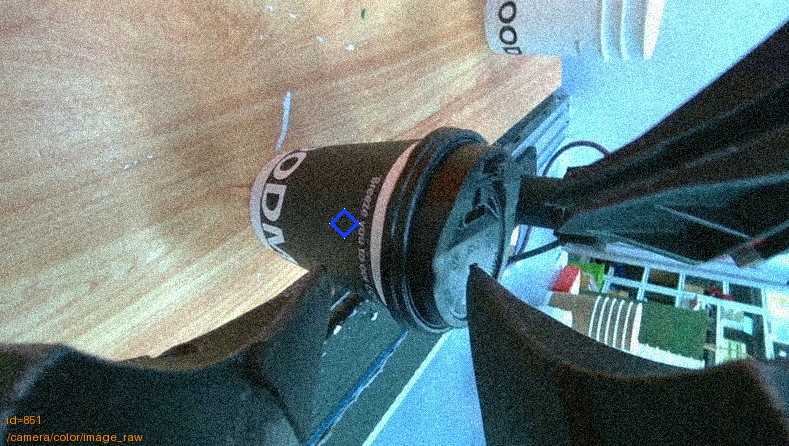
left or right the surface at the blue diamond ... left
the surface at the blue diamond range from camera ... 15.5 centimeters
